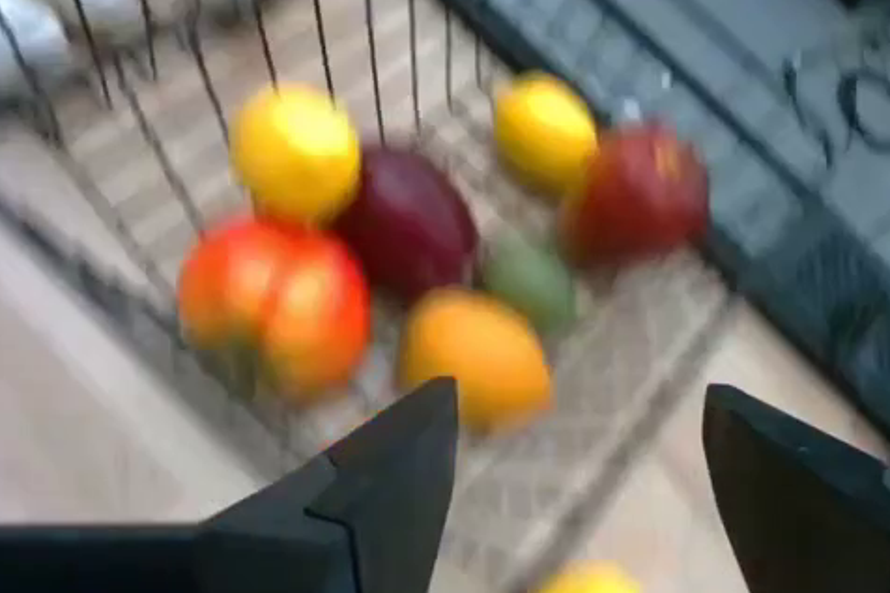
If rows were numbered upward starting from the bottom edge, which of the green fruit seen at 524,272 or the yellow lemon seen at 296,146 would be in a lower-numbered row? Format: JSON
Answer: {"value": "the green fruit"}
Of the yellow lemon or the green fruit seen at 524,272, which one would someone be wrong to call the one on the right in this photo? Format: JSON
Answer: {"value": "the yellow lemon"}
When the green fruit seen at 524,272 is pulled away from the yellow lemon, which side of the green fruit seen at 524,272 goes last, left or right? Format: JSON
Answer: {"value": "left"}
